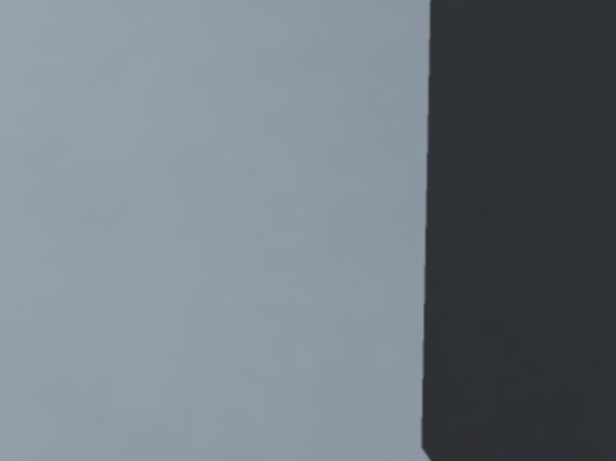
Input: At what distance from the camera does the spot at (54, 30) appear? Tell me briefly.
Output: Around 0.924 m.
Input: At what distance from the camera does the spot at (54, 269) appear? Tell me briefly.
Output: Around 0.814 m.
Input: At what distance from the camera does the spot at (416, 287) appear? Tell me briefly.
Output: Around 0.800 m.
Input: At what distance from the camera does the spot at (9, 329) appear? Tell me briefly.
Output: Around 0.791 m.
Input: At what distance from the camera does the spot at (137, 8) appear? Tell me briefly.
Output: Around 0.934 m.
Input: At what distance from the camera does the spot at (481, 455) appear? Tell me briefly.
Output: Around 0.559 m.
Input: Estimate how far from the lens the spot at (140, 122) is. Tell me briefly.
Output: That's 0.876 m.
